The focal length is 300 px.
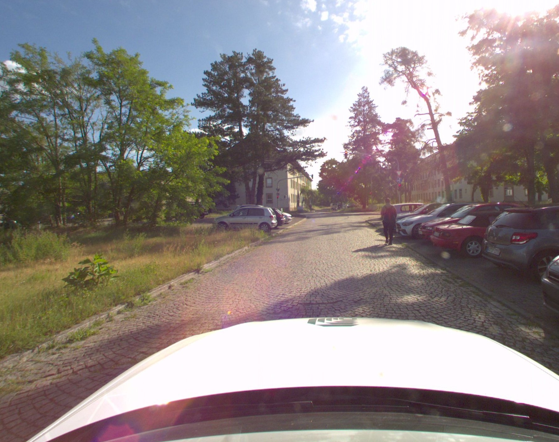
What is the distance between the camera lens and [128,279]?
6494mm

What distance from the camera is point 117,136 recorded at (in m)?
16.1

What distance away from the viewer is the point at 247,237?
13.4m

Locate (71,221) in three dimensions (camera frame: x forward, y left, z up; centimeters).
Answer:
(1749, 1039, 2)

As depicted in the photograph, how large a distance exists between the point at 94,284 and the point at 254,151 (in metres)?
34.2

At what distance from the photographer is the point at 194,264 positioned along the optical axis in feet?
27.1

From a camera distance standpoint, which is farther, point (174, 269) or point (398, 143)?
point (398, 143)

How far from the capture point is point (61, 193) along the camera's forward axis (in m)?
19.7

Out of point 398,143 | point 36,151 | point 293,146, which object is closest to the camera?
point 36,151

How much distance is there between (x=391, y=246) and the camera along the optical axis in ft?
34.0

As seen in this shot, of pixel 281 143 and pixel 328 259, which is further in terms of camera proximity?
pixel 281 143

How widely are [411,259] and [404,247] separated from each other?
103 inches

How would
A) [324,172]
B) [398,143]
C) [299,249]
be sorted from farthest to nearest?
[324,172]
[398,143]
[299,249]

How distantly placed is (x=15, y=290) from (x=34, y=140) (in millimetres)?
13405

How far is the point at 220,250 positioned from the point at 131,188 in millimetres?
11450

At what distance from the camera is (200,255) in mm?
9158

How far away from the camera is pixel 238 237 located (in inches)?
504

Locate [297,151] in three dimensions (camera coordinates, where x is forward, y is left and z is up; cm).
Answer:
(3355, -224, 771)

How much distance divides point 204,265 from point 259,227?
7457mm

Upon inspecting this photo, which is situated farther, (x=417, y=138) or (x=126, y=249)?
(x=417, y=138)

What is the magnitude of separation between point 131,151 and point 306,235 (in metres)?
11.0

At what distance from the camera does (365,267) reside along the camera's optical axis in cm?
707

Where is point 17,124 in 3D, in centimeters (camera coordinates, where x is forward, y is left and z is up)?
(1791, 1334, 502)
